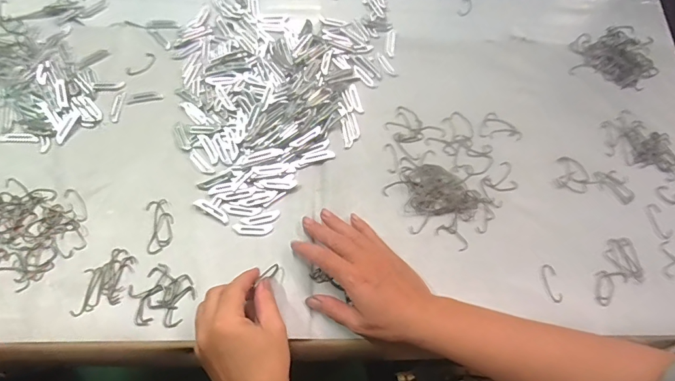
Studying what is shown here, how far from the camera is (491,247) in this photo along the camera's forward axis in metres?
0.444

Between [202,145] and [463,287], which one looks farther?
[202,145]

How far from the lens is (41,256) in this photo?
0.434 meters

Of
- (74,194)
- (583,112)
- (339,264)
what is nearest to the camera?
(339,264)

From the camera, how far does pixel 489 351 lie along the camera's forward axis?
1.150ft

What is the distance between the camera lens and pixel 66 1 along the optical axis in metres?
0.564

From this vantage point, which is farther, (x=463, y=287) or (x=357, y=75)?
(x=357, y=75)

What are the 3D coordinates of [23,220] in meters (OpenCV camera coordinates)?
(-0.331, 0.032, 0.449)

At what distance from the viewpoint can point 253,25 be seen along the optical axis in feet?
1.819

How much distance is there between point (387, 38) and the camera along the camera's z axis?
55.3 cm

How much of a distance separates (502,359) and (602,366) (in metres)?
0.075

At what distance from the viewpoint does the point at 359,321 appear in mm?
378

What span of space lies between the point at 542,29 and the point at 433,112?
7.94 inches

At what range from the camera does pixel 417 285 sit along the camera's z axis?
0.400 m

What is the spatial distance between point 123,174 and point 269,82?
7.68 inches

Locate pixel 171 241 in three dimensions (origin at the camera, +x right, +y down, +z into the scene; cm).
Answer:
(-17.5, 5.4, 44.4)

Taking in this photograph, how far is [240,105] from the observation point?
0.497m

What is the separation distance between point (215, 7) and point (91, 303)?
39.1 cm

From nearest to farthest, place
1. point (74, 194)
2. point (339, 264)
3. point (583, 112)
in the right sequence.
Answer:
point (339, 264) < point (74, 194) < point (583, 112)

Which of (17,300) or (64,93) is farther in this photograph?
(64,93)

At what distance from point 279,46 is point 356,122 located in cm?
14.0

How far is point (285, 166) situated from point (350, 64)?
161mm

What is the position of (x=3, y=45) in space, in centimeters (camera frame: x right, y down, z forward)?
(-40.9, -17.6, 53.4)
